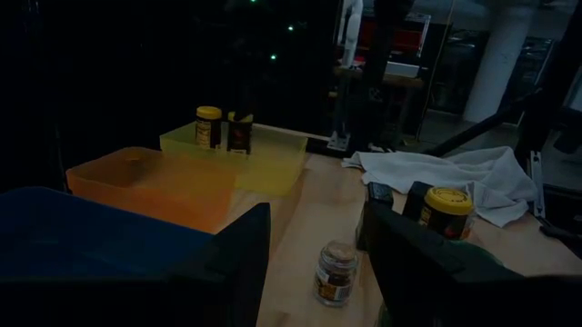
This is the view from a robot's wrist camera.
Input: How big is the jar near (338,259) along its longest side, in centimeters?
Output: Somewhere around 6.8 centimeters.
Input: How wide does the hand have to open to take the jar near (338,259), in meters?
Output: About 0.041 meters across.
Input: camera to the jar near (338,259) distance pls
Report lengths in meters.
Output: Maybe 0.303 meters.
